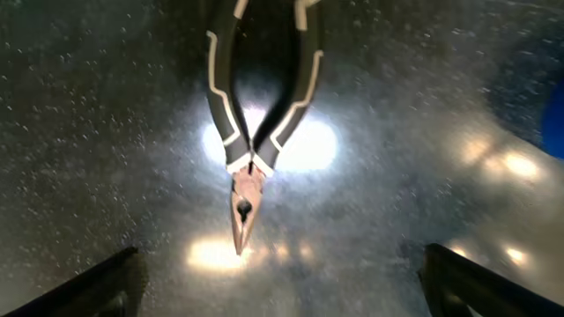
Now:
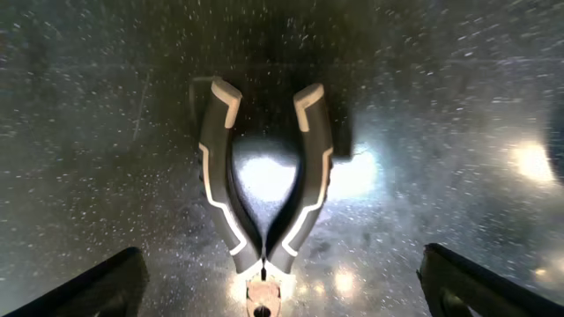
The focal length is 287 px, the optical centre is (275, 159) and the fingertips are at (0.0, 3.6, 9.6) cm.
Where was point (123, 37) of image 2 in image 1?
out of view
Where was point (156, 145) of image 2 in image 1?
[163, 35]
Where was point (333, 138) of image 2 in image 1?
[322, 49]
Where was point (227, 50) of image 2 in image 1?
out of view
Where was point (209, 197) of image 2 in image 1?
[211, 84]
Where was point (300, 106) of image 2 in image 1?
[300, 3]
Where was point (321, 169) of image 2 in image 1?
[311, 68]
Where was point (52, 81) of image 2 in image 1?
out of view
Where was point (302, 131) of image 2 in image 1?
[300, 30]
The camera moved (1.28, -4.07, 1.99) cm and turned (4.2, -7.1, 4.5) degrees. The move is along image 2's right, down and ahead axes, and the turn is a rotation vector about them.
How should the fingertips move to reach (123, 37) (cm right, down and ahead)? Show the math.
Match in image 1: out of view, so can't triangulate
Depth ≈ 11.3 cm
Right of the camera ≈ -6.1 cm
Down from the camera ≈ -4.9 cm
Offset = (right, down, depth) - fingertips = (-6.1, -4.9, 11.3) - (0.0, 3.6, 9.6) = (-6.1, -8.5, 1.7) cm
Would closing now pinch that exact spot? no
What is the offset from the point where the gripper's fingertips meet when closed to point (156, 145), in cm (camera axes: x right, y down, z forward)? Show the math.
Match in image 1: (163, 35)
Lens distortion: small
Without the rotation = (163, 35) rotated by (-4.2, 7.1, -4.5) degrees = (197, 71)
Shift in y = 71 - 145 = -74 px
Pixels from centre = 71 - 159 = -88 px
Depth = (focal length × move down - pixels from centre × move ahead) / shift = (287 × (-4.07) - (-88) × 1.99) / (-74) = (-1168.09 - (-175.12)) / (-74) = -992.97 / (-74) = 13.4 cm
Right of the camera = (x - centre x) × depth / focal length = (156 - 275) × 13.4 / 287 = -5.6 cm
Down from the camera = (y - centre y) × depth / focal length = (145 - 159) × 13.4 / 287 = -0.7 cm
Offset = (right, down, depth) - fingertips = (-5.6, -0.7, 13.4) - (0.0, 3.6, 9.6) = (-5.6, -4.3, 3.8) cm
Would closing now pinch that exact spot? no
